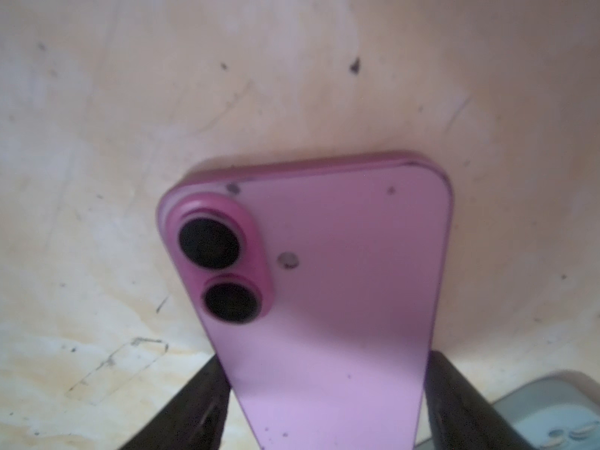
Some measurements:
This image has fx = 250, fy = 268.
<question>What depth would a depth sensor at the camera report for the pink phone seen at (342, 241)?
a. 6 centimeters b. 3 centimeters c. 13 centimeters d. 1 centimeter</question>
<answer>a</answer>
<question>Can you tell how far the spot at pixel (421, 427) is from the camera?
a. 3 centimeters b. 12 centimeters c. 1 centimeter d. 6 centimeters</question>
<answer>b</answer>
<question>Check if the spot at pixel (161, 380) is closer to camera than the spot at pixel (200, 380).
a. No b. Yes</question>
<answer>a</answer>
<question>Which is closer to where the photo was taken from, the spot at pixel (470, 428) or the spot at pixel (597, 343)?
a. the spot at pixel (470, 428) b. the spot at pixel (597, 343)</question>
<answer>a</answer>
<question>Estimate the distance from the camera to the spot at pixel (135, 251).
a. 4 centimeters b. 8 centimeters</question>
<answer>b</answer>
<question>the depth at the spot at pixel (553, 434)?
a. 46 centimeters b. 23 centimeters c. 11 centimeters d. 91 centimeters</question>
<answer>c</answer>
